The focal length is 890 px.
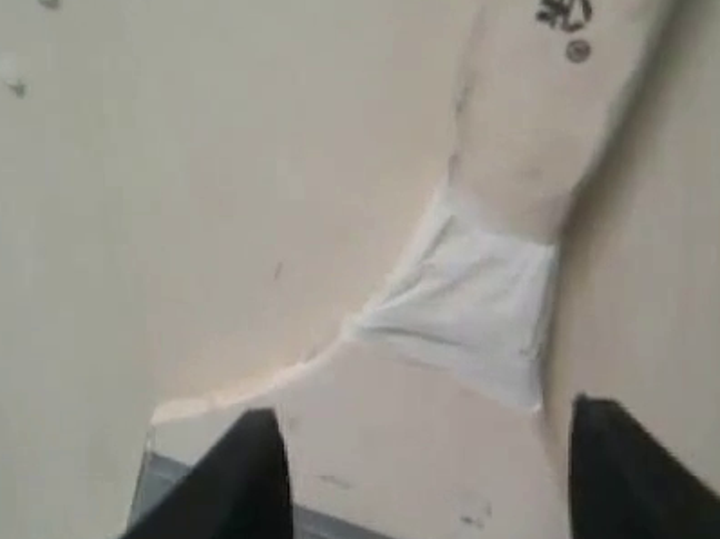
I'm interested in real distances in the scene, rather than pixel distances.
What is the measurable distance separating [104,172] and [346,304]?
50 millimetres

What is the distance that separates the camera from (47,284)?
0.577ft

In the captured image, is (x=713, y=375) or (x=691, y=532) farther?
(x=713, y=375)

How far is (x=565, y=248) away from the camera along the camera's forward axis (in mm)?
146

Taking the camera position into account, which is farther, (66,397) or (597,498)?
(66,397)

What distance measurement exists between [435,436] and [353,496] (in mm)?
20

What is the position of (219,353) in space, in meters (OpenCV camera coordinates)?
(-0.027, 0.016, 0.173)

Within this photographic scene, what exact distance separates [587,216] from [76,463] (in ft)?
0.387

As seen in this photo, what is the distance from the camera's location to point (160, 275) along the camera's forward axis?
16.9 cm

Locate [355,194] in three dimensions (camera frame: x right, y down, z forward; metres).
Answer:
(-0.001, -0.013, 0.154)

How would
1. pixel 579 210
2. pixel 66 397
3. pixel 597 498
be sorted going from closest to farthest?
pixel 597 498 < pixel 579 210 < pixel 66 397

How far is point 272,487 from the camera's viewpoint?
0.356ft

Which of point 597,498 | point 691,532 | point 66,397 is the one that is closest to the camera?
point 691,532

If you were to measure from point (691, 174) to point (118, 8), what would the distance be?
98mm

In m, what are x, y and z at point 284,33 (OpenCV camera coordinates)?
(-0.012, -0.039, 0.145)

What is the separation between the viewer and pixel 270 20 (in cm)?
14.5

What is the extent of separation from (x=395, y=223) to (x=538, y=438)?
4.4cm

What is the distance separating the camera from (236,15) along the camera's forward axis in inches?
5.76

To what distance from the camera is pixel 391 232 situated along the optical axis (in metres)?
0.155

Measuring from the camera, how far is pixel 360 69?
0.145 m

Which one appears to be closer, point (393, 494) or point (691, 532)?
point (691, 532)

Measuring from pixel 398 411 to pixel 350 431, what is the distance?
1.0 centimetres

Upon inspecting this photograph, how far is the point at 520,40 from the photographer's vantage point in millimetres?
122
